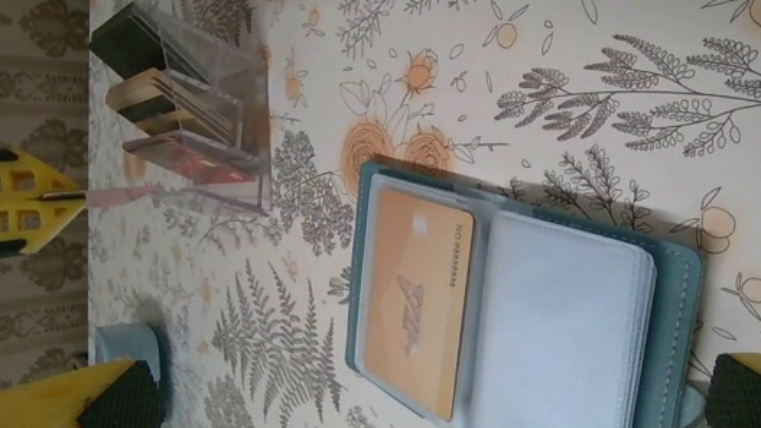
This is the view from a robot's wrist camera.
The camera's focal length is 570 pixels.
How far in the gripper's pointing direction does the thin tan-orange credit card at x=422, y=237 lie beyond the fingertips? 12.9 centimetres
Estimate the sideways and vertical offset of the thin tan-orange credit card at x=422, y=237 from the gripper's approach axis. left by 0.3 centimetres, down by 5.2 centimetres
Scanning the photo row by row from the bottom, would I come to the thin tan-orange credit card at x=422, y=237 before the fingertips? no
